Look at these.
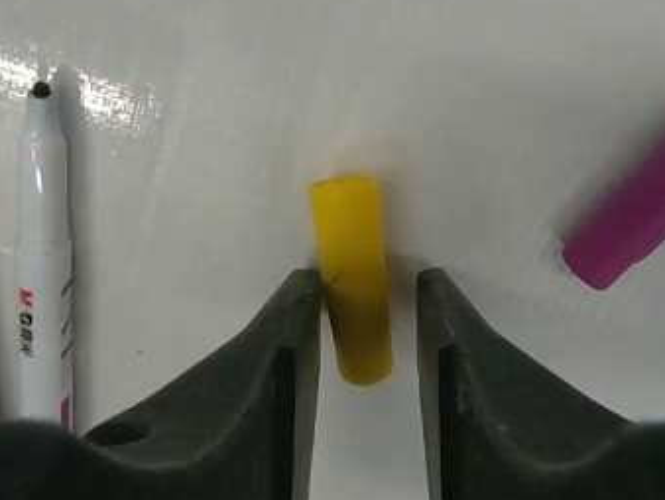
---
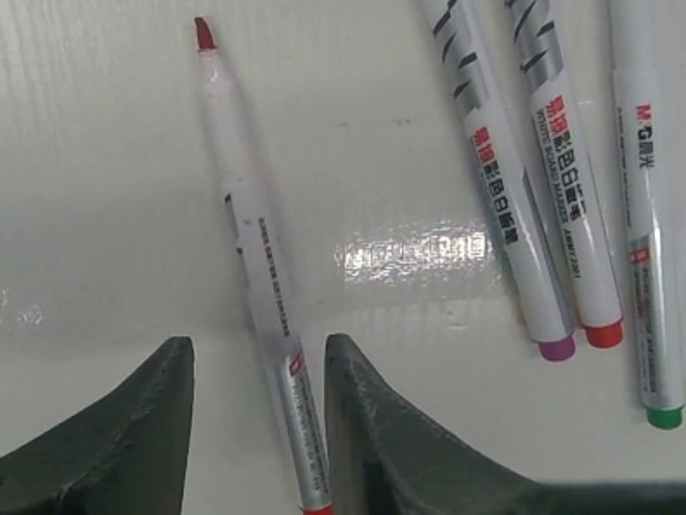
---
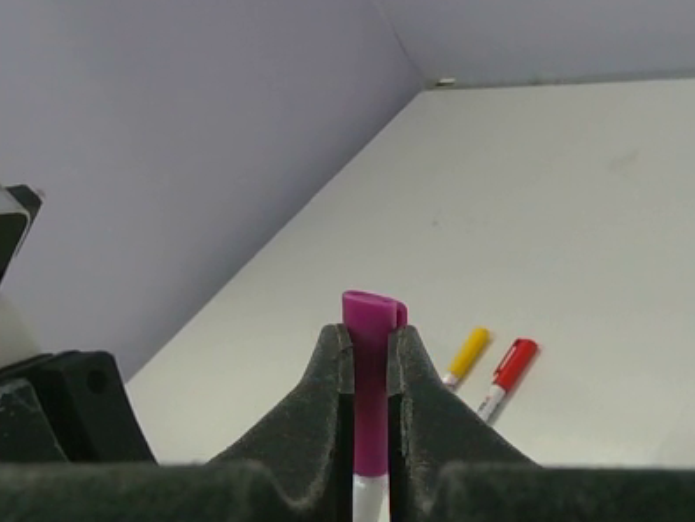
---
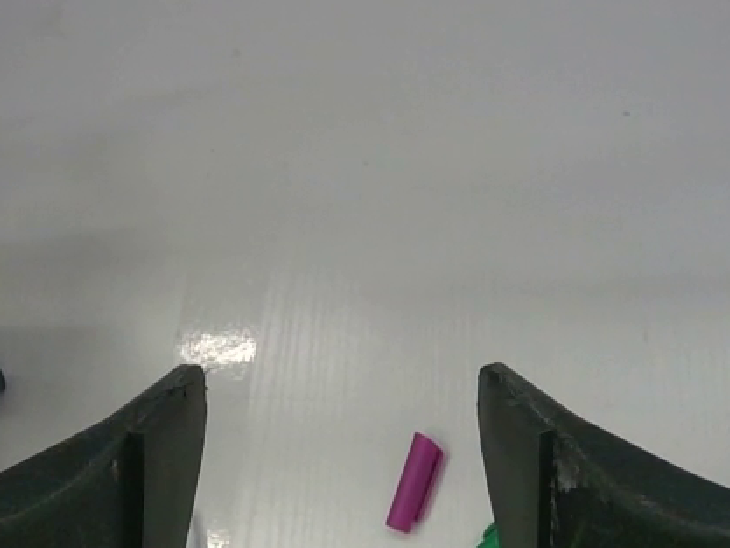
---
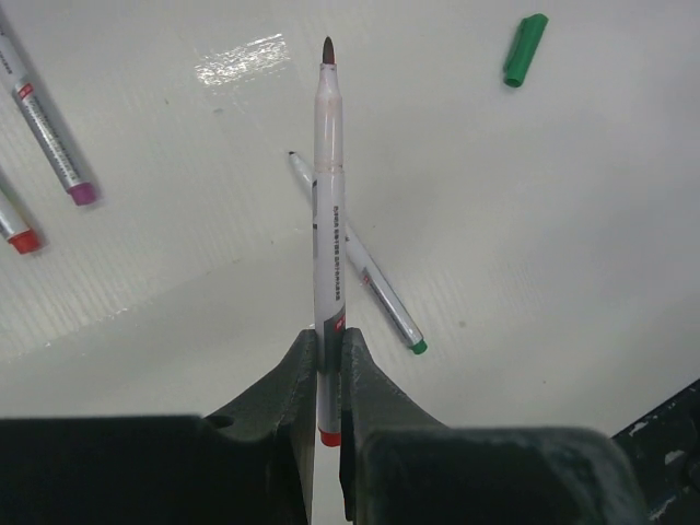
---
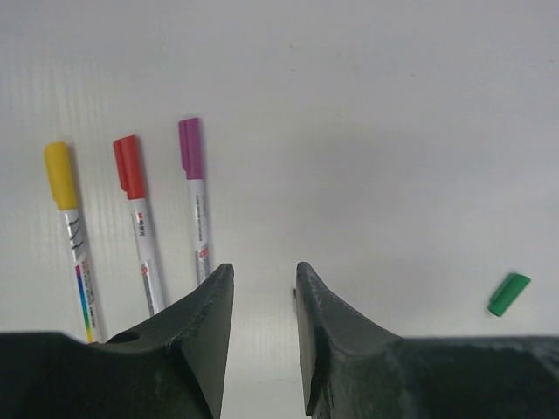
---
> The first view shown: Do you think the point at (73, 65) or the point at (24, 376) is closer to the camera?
The point at (73, 65) sits closer.
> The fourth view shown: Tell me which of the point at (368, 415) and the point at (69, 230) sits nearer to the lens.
The closer one is the point at (368, 415).
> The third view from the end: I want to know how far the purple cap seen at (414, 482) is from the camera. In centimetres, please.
28.9 cm from the camera.
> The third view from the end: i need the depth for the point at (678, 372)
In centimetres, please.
Roughly 28.7 cm.
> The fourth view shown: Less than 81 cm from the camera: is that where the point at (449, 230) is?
Yes
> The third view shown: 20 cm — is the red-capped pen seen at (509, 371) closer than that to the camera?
No
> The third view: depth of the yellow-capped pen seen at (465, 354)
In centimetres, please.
The depth is 48.1 cm.
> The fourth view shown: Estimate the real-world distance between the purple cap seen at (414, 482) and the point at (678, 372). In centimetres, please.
It comes to 12.0 cm.
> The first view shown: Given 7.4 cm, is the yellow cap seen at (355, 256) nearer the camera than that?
No
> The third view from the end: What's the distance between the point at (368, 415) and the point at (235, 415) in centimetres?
Looks like 6.8 cm.
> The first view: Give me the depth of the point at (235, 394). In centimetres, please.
About 8.8 cm.
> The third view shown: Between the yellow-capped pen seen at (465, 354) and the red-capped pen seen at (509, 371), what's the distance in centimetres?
Just about 4.3 cm.
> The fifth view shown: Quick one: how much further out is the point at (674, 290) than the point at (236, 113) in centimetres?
Just about 8.4 cm.
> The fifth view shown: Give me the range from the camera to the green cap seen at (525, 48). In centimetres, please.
I'd estimate 24.2 cm.
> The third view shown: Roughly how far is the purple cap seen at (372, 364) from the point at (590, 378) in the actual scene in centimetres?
Roughly 33.7 cm in a straight line.
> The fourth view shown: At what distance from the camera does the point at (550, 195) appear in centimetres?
It's 33.6 cm away.
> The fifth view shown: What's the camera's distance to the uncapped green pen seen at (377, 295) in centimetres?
I'd say 23.1 cm.
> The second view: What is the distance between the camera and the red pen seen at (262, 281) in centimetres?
16.3 cm, roughly.
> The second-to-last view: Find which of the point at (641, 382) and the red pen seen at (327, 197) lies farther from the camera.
The point at (641, 382) is farther.
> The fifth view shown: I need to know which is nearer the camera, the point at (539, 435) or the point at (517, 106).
The point at (539, 435).
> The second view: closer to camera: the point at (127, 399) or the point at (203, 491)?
The point at (127, 399) is nearer the lens.
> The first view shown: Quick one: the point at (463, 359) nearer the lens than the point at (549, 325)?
Yes
